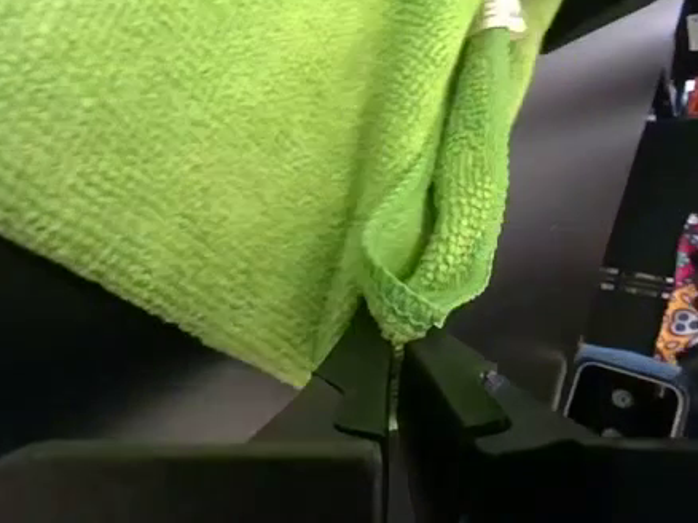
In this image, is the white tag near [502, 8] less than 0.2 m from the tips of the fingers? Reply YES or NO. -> YES
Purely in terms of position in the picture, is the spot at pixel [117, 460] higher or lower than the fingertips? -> lower
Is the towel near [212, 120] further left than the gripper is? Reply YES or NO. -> YES
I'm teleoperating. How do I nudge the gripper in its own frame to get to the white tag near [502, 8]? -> right 0.031 m, up 0.066 m and forward 0.043 m
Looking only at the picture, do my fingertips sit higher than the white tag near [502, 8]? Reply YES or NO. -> NO
